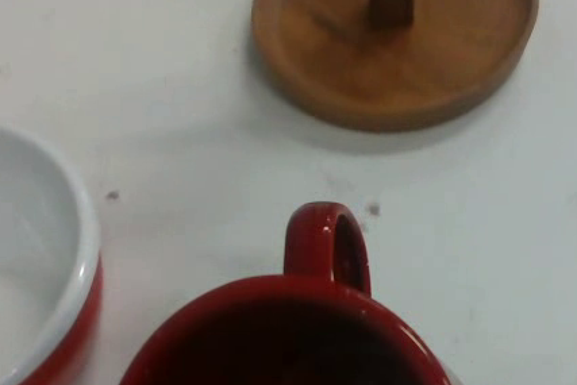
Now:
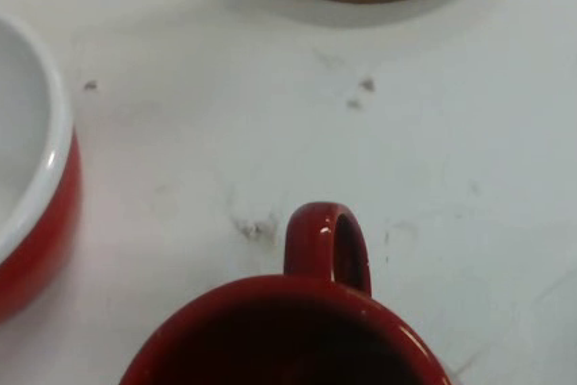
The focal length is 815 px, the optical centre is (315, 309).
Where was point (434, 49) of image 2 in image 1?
[437, 179]
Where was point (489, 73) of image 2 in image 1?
[488, 206]
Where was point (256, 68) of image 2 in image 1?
[270, 187]
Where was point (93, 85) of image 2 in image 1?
[115, 195]
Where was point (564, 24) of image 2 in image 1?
[559, 163]
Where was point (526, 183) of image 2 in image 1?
[520, 313]
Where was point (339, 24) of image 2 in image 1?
[350, 151]
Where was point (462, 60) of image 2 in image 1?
[463, 191]
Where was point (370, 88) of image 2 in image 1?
[376, 213]
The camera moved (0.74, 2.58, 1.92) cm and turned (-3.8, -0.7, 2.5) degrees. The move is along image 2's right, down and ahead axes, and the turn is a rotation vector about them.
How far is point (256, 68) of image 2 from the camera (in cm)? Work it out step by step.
Match in image 1: (270, 187)
Lens distortion: small
With the camera's turn undone = (270, 187) rotated by (3.8, 0.7, -2.5) degrees = (273, 133)
Disparity in y = 133 − 68 = 65 px
Pixels from centre = 133 − 309 = -176 px
Depth = (focal length × move down − pixels from centre × move ahead) / disparity = (815 × 2.58 − (-176) × 1.92) / 65 = (2102.7 − (-337.92)) / 65 = 2440.62 / 65 = 37.5 cm
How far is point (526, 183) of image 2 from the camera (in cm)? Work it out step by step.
Match in image 1: (520, 313)
Lens distortion: small
With the camera's turn undone = (520, 313) rotated by (3.8, 0.7, -2.5) degrees = (530, 250)
Disparity in y = 250 − 183 = 67 px
Pixels from centre = 250 − 309 = -59 px
Depth = (focal length × move down − pixels from centre × move ahead) / disparity = (815 × 2.58 − (-59) × 1.92) / 67 = (2102.7 − (-113.28)) / 67 = 2215.98 / 67 = 33.1 cm
